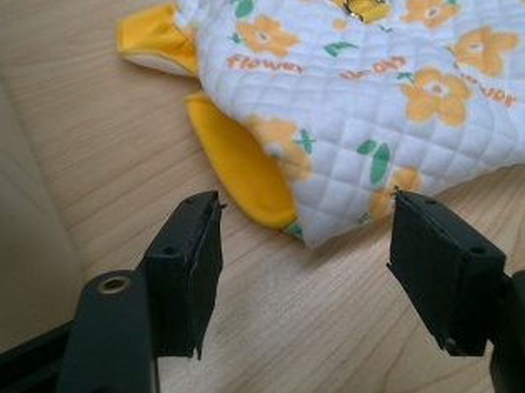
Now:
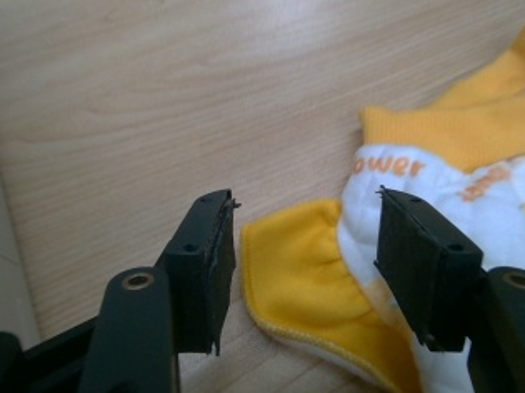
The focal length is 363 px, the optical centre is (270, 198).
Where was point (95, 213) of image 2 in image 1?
[76, 102]
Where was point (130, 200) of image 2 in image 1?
[101, 92]
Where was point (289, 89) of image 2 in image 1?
hidden
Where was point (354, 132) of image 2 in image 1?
hidden
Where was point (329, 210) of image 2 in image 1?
moved
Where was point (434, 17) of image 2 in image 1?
out of view
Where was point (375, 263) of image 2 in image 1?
on the gripper
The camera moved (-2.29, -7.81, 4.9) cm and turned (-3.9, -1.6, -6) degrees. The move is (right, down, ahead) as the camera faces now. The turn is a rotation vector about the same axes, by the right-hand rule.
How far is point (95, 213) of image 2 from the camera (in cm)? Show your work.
Match in image 1: (76, 102)
Lens distortion: small
With the camera's turn undone = (76, 102) rotated by (3.9, 1.6, 6) degrees = (97, 57)
Disparity in y = 57 − 213 = -156 px
Pixels from centre = 57 − 198 = -141 px
Depth = (focal length × move down − pixels from centre × move ahead) / disparity = (363 × (-7.81) − (-141) × 4.9) / (-156) = (-2835.03 − (-690.9)) / (-156) = -2144.13 / (-156) = 13.7 cm
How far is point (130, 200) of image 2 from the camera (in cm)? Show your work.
Match in image 1: (101, 92)
Lens distortion: small
With the camera's turn undone = (101, 92) rotated by (3.9, 1.6, 6) degrees = (123, 49)
Disparity in y = 49 − 200 = -151 px
Pixels from centre = 49 − 198 = -149 px
Depth = (focal length × move down − pixels from centre × move ahead) / disparity = (363 × (-7.81) − (-149) × 4.9) / (-151) = (-2835.03 − (-730.1)) / (-151) = -2104.93 / (-151) = 13.9 cm
